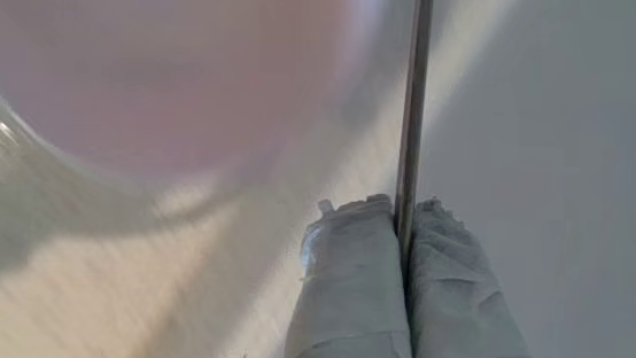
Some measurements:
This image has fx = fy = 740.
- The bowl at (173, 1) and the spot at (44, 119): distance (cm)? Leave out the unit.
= 5.7
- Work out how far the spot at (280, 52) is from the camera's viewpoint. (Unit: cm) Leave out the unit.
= 26.9
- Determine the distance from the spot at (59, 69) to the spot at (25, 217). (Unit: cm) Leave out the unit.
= 5.0
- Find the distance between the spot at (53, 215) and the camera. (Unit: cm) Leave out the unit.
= 25.4
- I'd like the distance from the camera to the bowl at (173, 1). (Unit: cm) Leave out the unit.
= 25.0
